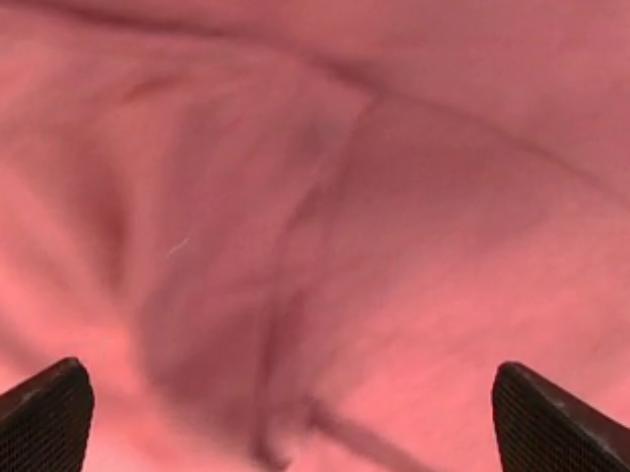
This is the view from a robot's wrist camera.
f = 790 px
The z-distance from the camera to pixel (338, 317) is 18.8 centimetres.
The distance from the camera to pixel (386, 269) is 18.6 centimetres.
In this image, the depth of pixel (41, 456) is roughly 11.9 centimetres.
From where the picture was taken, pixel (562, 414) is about 11.2 centimetres away.
